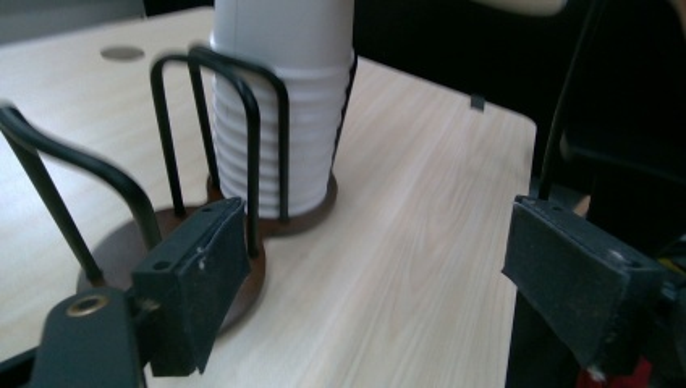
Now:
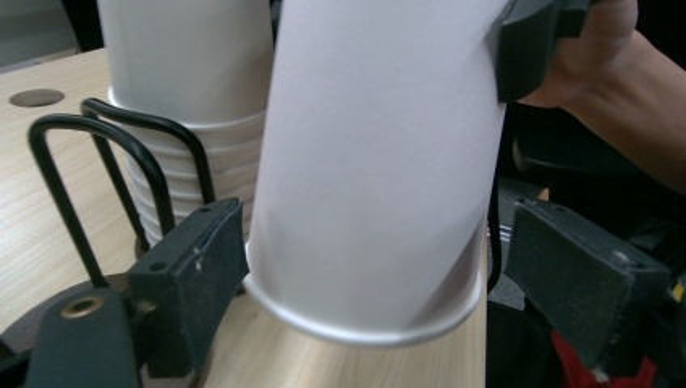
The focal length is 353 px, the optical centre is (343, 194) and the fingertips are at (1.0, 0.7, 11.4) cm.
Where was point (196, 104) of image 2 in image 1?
[289, 51]
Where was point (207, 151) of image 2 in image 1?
[291, 98]
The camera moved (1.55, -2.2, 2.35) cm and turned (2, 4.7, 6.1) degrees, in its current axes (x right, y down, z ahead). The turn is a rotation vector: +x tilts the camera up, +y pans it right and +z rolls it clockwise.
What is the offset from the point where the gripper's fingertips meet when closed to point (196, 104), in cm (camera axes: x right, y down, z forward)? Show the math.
In image 1: (289, 51)
Lens distortion: small
With the camera's turn undone = (289, 51) rotated by (-2, -4.7, -6.1) degrees = (245, 71)
Parallax in x = 245 − 196 = 49 px
Pixels from centre = 245 − 343 = -98 px
Depth = (focal length × move right − pixels from centre × move ahead) ÷ parallax = (353 × 1.55 − (-98) × 2.35) ÷ 49 = (547.15 − (-230.3)) ÷ 49 = 777.45 ÷ 49 = 15.9 cm
Right of the camera = (x − centre x) × depth ÷ focal length = (196 − 343) × 15.9 ÷ 353 = -6.6 cm
Down from the camera = (y − centre y) × depth ÷ focal length = (104 − 194) × 15.9 ÷ 353 = -4.1 cm
Offset = (right, down, depth) − fingertips = (-6.6, -4.1, 15.9) − (1.0, 0.7, 11.4) = (-7.6, -4.8, 4.5) cm
Between the fingers? no
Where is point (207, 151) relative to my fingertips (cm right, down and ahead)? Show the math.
In image 1: (291, 98)
Lens distortion: small
With the camera's turn undone = (291, 98) rotated by (-2, -4.7, -6.1) degrees = (252, 117)
Parallax in x = 252 − 207 = 45 px
Pixels from centre = 252 − 343 = -91 px
Depth = (focal length × move right − pixels from centre × move ahead) ÷ parallax = (353 × 1.55 − (-91) × 2.35) ÷ 45 = (547.15 − (-213.85)) ÷ 45 = 761 ÷ 45 = 16.9 cm
Right of the camera = (x − centre x) × depth ÷ focal length = (207 − 343) × 16.9 ÷ 353 = -6.5 cm
Down from the camera = (y − centre y) × depth ÷ focal length = (151 − 194) × 16.9 ÷ 353 = -2.1 cm
Offset = (right, down, depth) − fingertips = (-6.5, -2.1, 16.9) − (1.0, 0.7, 11.4) = (-7.5, -2.8, 5.5) cm
Between the fingers? no
